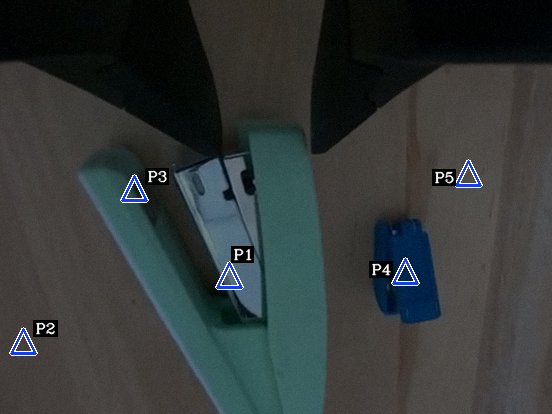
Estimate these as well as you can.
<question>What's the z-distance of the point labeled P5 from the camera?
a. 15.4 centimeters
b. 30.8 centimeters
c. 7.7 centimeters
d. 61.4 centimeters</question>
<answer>a. 15.4 centimeters</answer>
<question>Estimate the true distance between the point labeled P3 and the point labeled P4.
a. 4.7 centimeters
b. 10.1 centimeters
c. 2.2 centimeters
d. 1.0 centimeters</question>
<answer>b. 10.1 centimeters</answer>
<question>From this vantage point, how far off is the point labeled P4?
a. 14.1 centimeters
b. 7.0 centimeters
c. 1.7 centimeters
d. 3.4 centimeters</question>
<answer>a. 14.1 centimeters</answer>
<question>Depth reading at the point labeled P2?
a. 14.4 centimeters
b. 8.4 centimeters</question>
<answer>a. 14.4 centimeters</answer>
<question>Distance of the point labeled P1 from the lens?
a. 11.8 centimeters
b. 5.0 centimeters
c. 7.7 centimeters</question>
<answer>a. 11.8 centimeters</answer>
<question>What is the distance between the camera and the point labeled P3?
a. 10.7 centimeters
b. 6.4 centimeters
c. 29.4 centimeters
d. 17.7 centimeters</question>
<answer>a. 10.7 centimeters</answer>
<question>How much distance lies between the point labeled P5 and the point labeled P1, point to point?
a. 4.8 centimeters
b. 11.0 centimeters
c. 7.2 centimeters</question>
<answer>b. 11.0 centimeters</answer>
